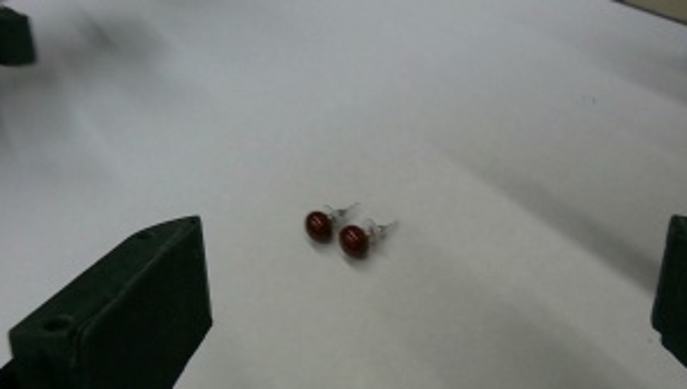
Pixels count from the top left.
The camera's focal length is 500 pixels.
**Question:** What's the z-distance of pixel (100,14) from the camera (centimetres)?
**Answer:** 35.1 cm

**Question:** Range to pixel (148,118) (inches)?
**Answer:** 10.0 in

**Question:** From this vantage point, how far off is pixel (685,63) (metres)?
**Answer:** 0.175 m

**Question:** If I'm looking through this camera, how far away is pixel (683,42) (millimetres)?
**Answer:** 181 mm

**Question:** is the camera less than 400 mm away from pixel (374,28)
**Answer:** yes

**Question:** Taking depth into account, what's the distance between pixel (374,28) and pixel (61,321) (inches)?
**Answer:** 8.4 in

